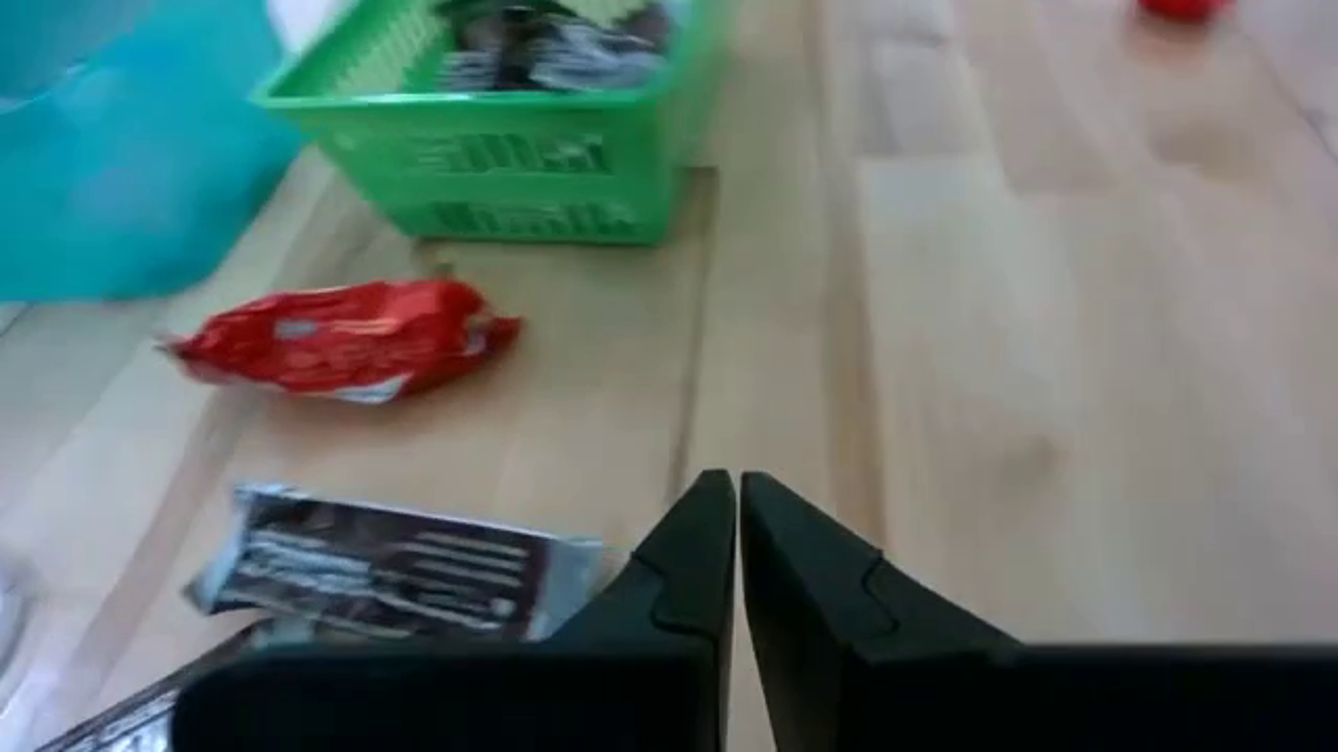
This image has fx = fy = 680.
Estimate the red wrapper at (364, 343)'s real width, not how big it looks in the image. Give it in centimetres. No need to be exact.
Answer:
I'd estimate 3 centimetres.
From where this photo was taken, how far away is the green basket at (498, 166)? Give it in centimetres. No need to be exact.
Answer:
The green basket at (498, 166) sits about 18 centimetres away.
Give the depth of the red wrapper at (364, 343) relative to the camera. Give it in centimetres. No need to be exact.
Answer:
The depth is 17 centimetres.
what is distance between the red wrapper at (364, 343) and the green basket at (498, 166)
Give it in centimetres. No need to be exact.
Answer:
Roughly 6 centimetres.
